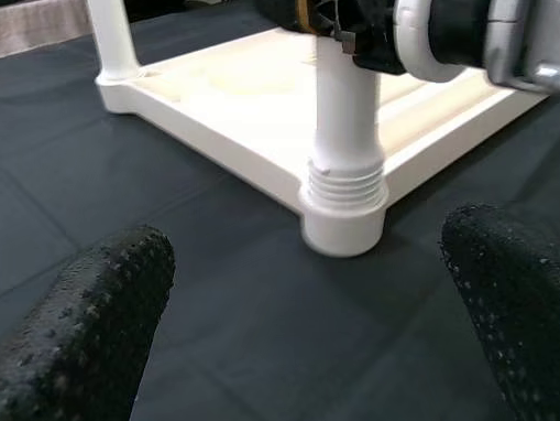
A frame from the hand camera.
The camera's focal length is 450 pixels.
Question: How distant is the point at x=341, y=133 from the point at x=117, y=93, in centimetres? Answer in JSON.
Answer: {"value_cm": 29.4}

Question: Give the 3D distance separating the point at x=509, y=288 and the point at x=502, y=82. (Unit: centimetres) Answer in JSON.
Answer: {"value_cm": 10.2}

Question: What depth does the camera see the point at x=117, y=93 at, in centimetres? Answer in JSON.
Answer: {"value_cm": 44.6}

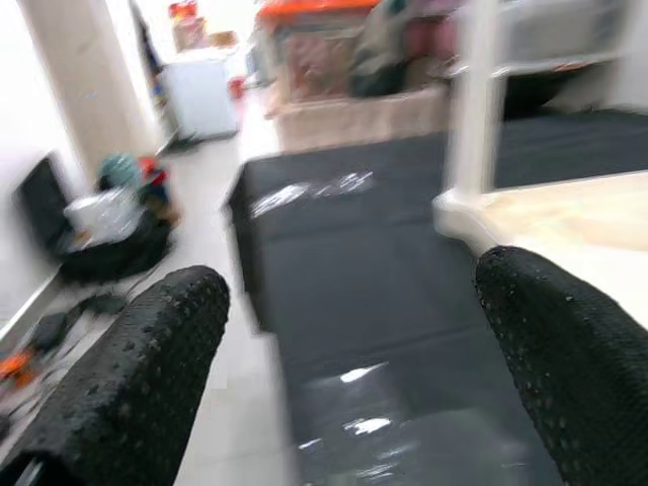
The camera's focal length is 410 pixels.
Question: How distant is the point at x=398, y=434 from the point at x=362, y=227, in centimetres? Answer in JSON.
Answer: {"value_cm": 27.9}

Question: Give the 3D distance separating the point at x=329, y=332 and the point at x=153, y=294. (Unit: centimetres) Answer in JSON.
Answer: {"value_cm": 25.6}

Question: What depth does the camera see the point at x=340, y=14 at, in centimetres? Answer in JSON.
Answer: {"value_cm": 111.8}

